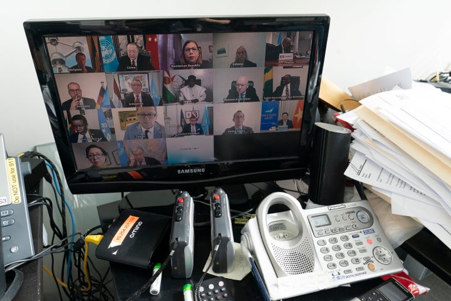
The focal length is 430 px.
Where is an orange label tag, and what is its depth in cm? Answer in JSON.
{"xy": [123, 231], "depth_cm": 70.8}
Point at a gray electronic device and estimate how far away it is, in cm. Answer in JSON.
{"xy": [316, 246], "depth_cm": 66.3}
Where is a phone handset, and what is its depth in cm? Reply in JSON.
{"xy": [183, 236], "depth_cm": 64.0}
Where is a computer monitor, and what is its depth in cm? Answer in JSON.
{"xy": [179, 98], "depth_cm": 70.3}
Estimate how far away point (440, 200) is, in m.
0.640
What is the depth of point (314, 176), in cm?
76.6
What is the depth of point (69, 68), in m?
0.663
